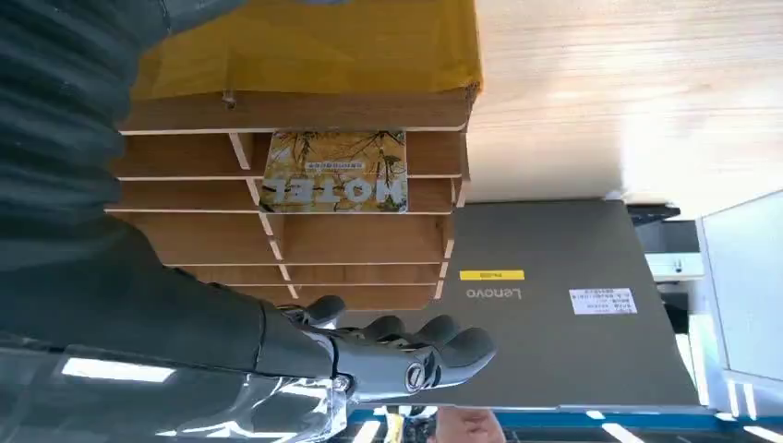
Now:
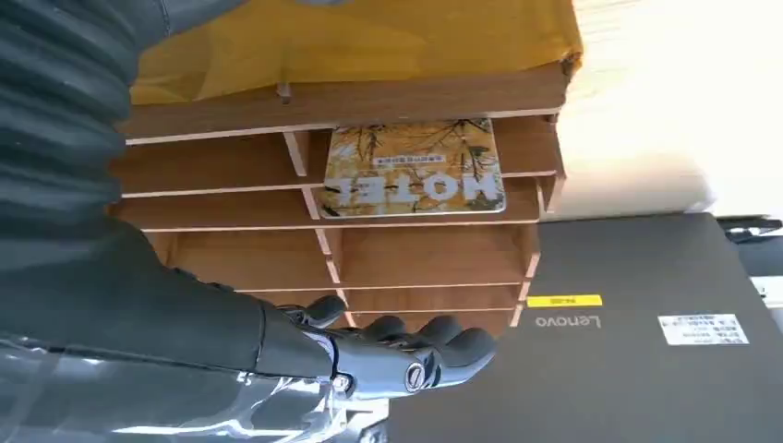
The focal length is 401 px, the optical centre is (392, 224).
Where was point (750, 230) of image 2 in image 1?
[654, 216]
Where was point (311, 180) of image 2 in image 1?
[254, 173]
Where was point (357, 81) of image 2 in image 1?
[295, 92]
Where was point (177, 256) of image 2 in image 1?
hidden
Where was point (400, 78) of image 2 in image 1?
[331, 92]
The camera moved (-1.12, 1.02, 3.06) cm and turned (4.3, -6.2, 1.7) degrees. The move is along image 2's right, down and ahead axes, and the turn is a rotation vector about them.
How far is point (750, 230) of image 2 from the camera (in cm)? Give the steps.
Same point in image 1: (654, 216)
Lens distortion: small
Corrected for the turn = (654, 216) rotated by (-4.3, 6.2, -1.7) degrees = (721, 238)
Shift in x = 721 - 750 = -29 px
Pixels from centre = 721 - 392 = 329 px
Depth = (focal length * move right - pixels from centre * move ahead) / shift = (401 * (-1.12) - 329 * 3.06) / (-29) = (-449.12 - 1006.74) / (-29) = -1455.86 / (-29) = 50.2 cm
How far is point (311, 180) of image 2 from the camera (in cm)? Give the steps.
Same point in image 1: (254, 173)
Lens distortion: small
Corrected for the turn = (254, 173) rotated by (-4.3, 6.2, -1.7) degrees = (301, 208)
Shift in y = 208 - 180 = 28 px
Pixels from centre = 208 - 224 = -16 px
Depth = (focal length * move down - pixels from centre * move ahead) / shift = (401 * 1.02 - (-16) * 3.06) / 28 = (409.02 - (-48.96)) / 28 = 457.98 / 28 = 16.4 cm
